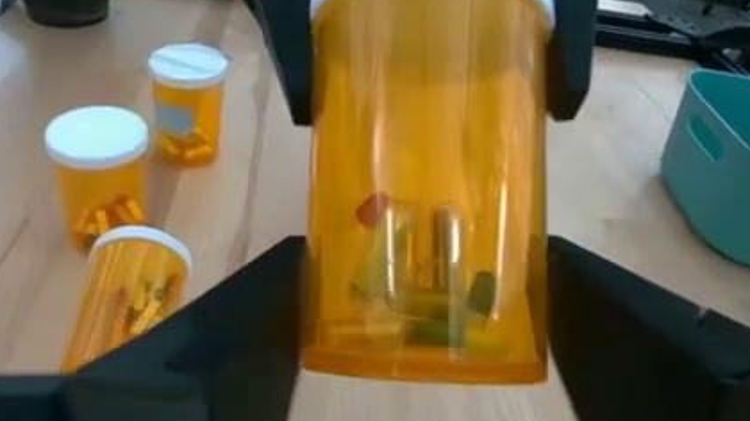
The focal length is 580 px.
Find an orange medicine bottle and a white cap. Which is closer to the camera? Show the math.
Orange medicine bottle: at (431, 0), depth ≈ 8.8 cm
White cap: at (99, 134), depth ≈ 27.2 cm
Comparison: 8.8 < 27.2
Closer: orange medicine bottle
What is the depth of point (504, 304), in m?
0.081
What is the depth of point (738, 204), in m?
0.358
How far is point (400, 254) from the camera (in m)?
0.082
